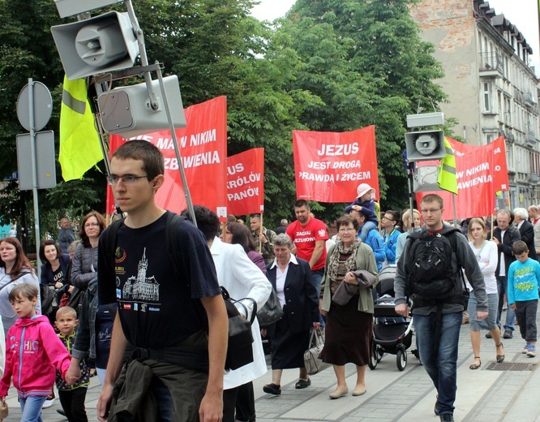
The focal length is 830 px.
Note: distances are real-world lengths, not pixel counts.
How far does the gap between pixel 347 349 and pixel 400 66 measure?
35.3m

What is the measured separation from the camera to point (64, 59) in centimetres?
493

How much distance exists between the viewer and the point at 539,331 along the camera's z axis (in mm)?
13094

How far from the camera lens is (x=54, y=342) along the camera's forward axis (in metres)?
6.57

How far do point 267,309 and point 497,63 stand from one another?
196 ft

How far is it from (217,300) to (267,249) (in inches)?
395

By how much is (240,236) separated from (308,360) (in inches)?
59.6

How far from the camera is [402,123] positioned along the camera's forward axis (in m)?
40.5

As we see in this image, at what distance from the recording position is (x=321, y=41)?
3862 centimetres

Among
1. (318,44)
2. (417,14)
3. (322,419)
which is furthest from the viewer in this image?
(417,14)

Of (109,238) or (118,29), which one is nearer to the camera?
(109,238)

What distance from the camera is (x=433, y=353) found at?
701cm

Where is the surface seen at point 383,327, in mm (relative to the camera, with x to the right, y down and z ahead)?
(1409, 1449, 10328)

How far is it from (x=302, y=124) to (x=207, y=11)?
337 inches

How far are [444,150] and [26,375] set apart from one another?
720 cm

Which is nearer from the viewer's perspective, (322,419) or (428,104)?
(322,419)

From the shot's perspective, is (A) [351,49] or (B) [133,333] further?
(A) [351,49]

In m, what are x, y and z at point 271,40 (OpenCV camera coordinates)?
(0.05, -7.11, 34.72)

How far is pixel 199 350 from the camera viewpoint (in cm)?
351

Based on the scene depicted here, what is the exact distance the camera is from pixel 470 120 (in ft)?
197

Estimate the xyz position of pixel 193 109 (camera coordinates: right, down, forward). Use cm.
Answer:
(-89, -117, 959)

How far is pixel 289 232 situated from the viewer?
11984mm

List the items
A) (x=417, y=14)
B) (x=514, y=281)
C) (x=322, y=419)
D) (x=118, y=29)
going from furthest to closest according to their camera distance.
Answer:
(x=417, y=14)
(x=514, y=281)
(x=322, y=419)
(x=118, y=29)
